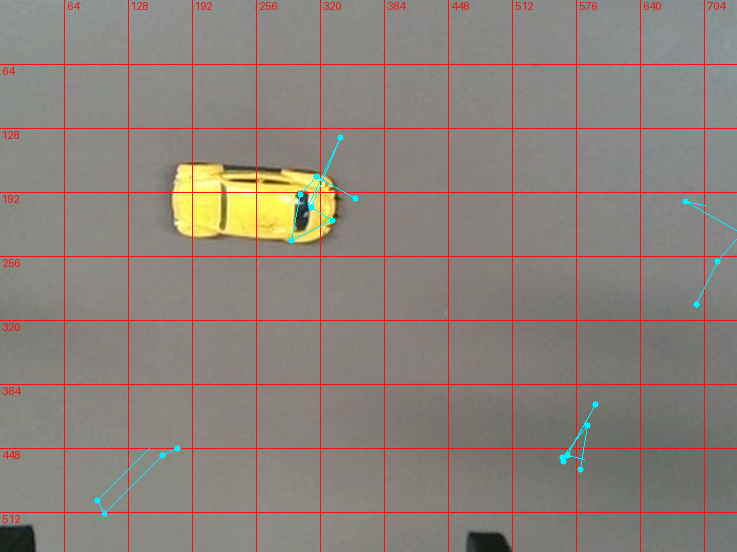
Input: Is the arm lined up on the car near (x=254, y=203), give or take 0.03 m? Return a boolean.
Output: False
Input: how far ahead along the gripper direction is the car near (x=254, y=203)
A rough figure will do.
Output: 0.31 m
